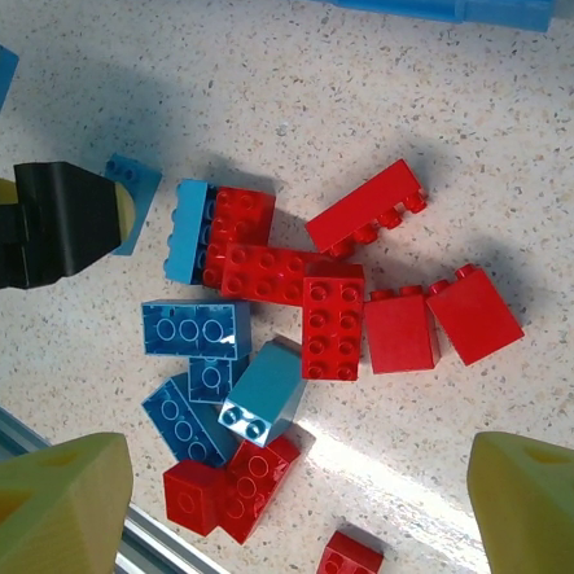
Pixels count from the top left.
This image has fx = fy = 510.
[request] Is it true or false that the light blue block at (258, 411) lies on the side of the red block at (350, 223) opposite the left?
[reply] False
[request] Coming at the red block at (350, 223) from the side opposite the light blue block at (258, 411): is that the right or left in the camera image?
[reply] Right
